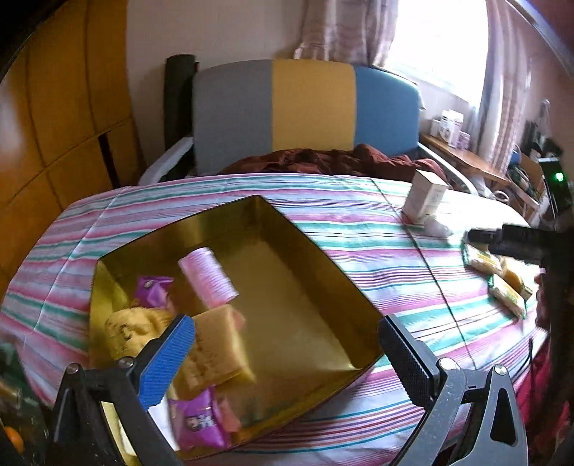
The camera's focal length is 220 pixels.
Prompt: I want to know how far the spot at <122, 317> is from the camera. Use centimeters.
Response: 16.3

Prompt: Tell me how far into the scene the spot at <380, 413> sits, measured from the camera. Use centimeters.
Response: 15.5

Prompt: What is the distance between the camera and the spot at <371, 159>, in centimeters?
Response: 72.7

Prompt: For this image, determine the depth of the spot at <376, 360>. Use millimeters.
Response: 158

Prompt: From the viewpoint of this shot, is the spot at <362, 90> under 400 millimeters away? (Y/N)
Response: N

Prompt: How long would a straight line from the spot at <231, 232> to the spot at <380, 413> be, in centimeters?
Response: 31.9

